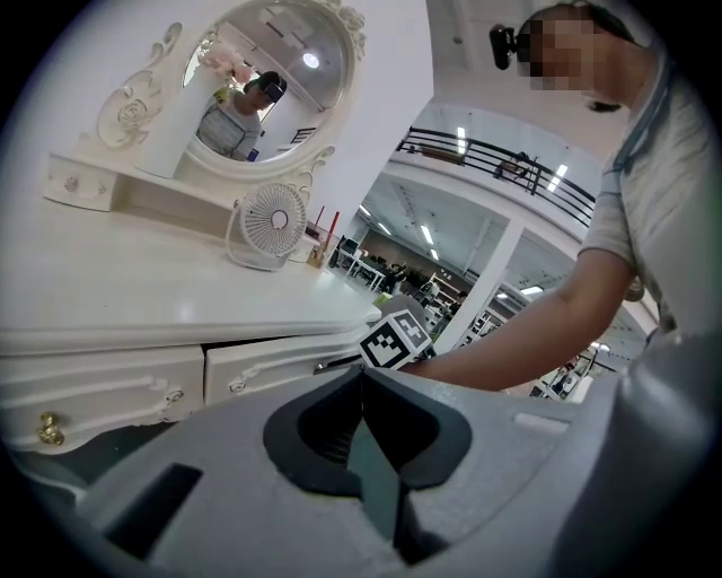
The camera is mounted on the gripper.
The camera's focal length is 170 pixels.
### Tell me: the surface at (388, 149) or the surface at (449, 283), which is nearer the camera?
surface at (388, 149)

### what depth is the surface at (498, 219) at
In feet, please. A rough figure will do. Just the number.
7

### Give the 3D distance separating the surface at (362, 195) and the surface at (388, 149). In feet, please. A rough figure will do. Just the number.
1

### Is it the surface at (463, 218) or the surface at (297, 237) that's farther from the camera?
surface at (463, 218)

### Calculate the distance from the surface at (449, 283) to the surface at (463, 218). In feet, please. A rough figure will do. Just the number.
6

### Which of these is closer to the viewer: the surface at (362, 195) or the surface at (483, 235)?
surface at (362, 195)

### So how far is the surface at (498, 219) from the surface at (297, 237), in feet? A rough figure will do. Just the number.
10

